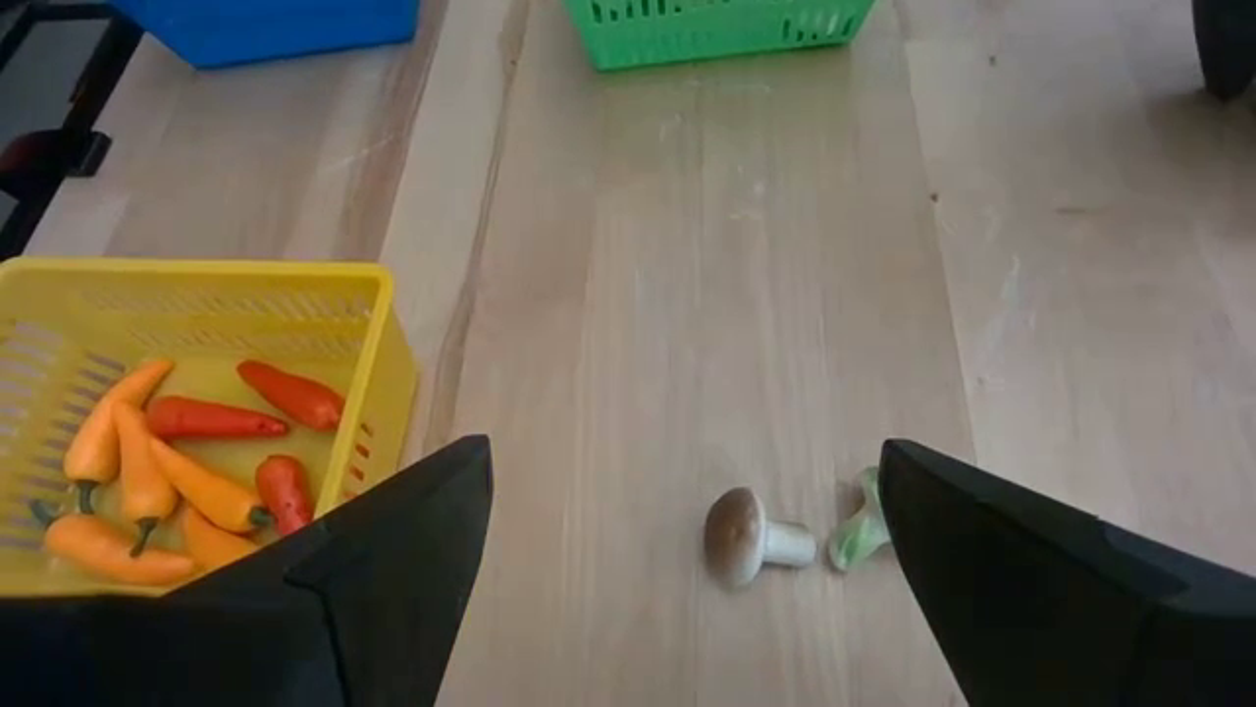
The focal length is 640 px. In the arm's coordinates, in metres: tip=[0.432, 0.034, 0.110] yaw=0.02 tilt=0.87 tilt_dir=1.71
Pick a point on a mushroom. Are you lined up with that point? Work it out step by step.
Mushroom: at (748, 541)
Spot straight below the gripper: (709, 570)
Gap right in the picture ≈ 0.012 m
Gap up in the picture ≈ 0.006 m
Picture right, in the arm's axes = (cos(yaw), sin(yaw)) = (cos(0.02), sin(0.02)) = (1.000, 0.020)
Picture up, in the arm's axes = (-sin(yaw), cos(yaw)) = (-0.020, 1.000)
Move = gap right × picture right + gap up × picture up = 0.012 × (1.000, 0.020) + 0.006 × (-0.020, 1.000) = (0.012, 0.006) m
New position = tip + move = (0.432, 0.034) + (0.012, 0.006) = (0.444, 0.040) m
Length of the move = √(0.012² + 0.006²) = 0.013 m
Lined up (within 0.02 m)? 0.013 < 0.02, so yes
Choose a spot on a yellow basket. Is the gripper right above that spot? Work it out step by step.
Yellow basket: at (99, 315)
Spot straight below the gripper: (709, 570)
Gap right in the picture ≈ -0.223 m
Gap up in the picture ≈ 0.091 m
Picture right, in the arm's axes = (cos(yaw), sin(yaw)) = (cos(0.02), sin(0.02)) = (1.000, 0.020)
Picture up, in the arm's axes = (-sin(yaw), cos(yaw)) = (-0.020, 1.000)
Move = gap right × picture right + gap up × picture up = -0.223 × (1.000, 0.020) + 0.091 × (-0.020, 1.000) = (-0.225, 0.087) m
New position = tip + move = (0.432, 0.034) + (-0.225, 0.087) = (0.207, 0.121) m
Length of the move = √((-0.225)² + 0.087²) = 0.241 m
Lined up (within 0.02 m)? 0.241 ≥ 0.02, so no
